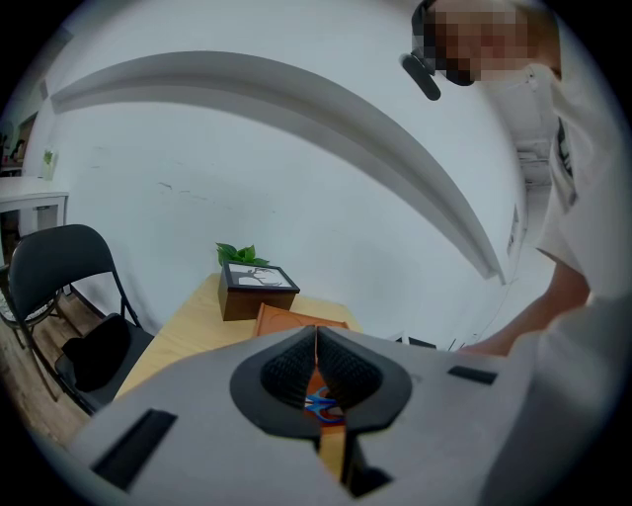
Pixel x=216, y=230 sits 51.0 cm from the camera.
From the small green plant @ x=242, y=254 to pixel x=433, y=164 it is 87.0 cm.
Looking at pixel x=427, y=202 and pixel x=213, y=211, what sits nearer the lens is pixel x=213, y=211.
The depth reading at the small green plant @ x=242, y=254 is 50.9 cm.
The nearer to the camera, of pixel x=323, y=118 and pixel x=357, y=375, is pixel x=357, y=375.
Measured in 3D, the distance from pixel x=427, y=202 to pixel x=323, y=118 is 67.7 cm.
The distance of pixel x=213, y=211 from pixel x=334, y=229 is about 48.3 cm.
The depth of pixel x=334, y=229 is 61.3 cm.
